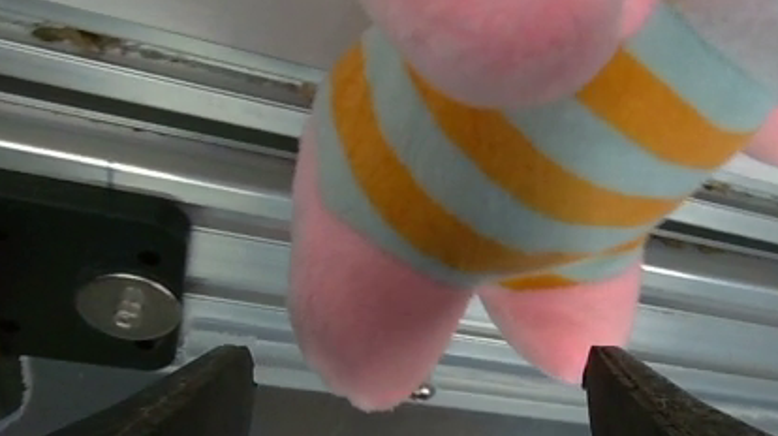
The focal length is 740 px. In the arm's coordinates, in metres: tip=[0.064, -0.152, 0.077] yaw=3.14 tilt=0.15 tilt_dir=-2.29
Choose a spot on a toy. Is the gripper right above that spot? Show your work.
Toy: pixel (619, 12)
Going straight down, the gripper lands at: (418, 361)
Offset right in the image ≈ 0.030 m
Offset up in the image ≈ 0.072 m
Image right, in the arm's axes = (cos(yaw), sin(yaw)) = (cos(3.14), sin(3.14)) = (-1.000, 0.002)
Image up, in the arm's axes = (-sin(yaw), cos(yaw)) = (-0.002, -1.000)
Move = offset right * image right + offset up * image up = 0.030 * (-1.000, 0.002) + 0.072 * (-0.002, -1.000) = (-0.030, -0.072) m
Goal = tip + move = (0.064, -0.152) + (-0.030, -0.072) = (0.034, -0.224) m
Length of the move = sqrt((-0.030)^2 + (-0.072)^2) = 0.078 m
Lined up (within 0.02 m)? 0.078 >= 0.02, so no
